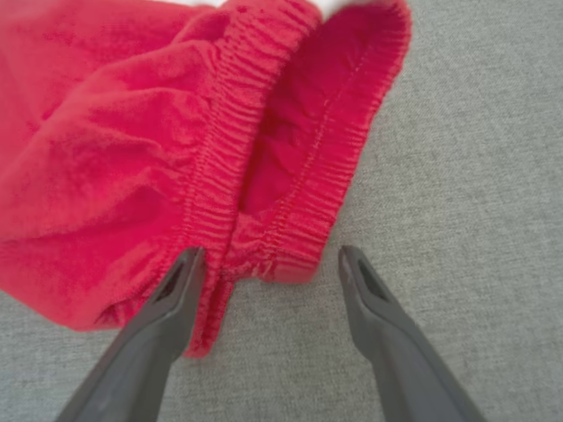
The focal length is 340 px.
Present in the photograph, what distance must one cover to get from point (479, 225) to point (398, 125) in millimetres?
49

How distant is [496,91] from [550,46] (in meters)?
0.039

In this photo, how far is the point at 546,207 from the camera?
0.385 feet

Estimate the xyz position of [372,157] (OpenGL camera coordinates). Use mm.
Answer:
(35, 21, -131)

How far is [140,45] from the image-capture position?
0.405ft

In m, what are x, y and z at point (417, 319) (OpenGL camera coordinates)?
(0.044, -0.035, -0.108)

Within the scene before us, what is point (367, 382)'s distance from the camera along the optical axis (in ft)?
0.341

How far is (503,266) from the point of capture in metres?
0.111

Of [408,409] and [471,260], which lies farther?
[471,260]

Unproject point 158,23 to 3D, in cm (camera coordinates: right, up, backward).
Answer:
(-4.4, 6.8, -12.3)

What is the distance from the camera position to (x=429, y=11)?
0.162m

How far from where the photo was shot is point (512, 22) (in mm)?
154

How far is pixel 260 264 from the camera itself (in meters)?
0.104

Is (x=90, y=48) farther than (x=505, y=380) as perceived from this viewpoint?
Yes

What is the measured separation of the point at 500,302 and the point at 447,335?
0.021 meters

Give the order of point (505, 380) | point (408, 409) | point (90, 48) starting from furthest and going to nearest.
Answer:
point (90, 48) > point (505, 380) > point (408, 409)

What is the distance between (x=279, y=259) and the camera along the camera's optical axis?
0.335ft

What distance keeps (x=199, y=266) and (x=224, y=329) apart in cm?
3.1

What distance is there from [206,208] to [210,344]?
0.045 metres

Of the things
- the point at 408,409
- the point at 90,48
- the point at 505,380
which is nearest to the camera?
the point at 408,409

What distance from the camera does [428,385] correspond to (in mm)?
62
